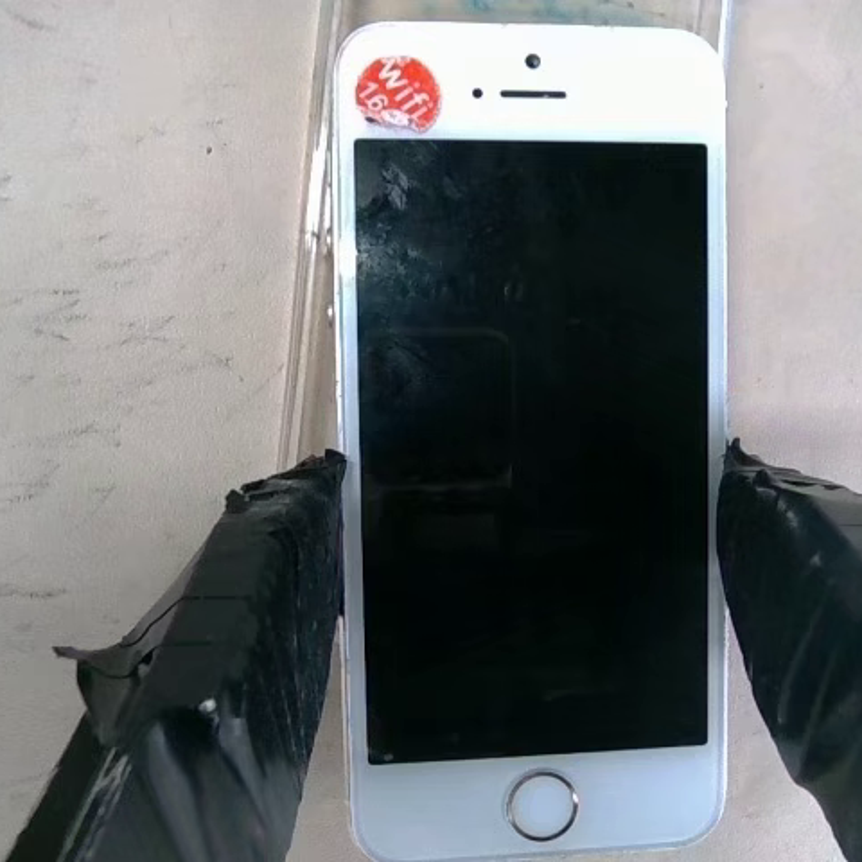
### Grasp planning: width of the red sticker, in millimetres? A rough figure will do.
11

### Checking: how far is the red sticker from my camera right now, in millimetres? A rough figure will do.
94

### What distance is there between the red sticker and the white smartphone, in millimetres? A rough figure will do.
50

